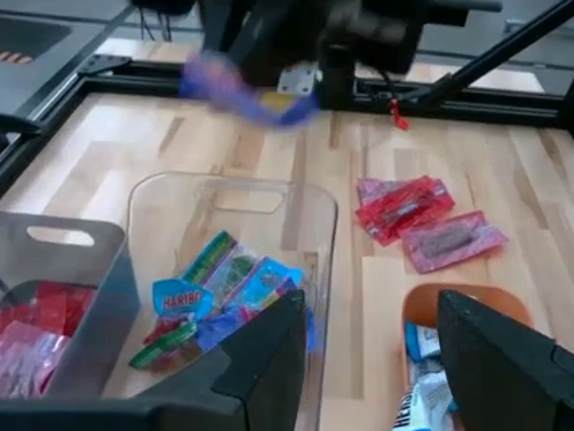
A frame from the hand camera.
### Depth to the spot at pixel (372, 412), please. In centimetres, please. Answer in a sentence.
Measured from the camera, the spot at pixel (372, 412) is 33.7 cm away.

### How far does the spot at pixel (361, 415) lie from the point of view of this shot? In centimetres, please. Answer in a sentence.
Looking through the camera, the spot at pixel (361, 415) is about 33.6 cm away.

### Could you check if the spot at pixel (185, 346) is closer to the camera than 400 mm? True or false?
True.

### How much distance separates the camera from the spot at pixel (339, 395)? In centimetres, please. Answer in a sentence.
Seen from the camera, the spot at pixel (339, 395) lies at a depth of 34.8 cm.

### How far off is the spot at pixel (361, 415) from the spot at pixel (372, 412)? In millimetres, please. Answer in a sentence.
The distance separating the spot at pixel (372, 412) and the spot at pixel (361, 415) is roughly 9 mm.

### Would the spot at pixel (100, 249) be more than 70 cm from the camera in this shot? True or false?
False.

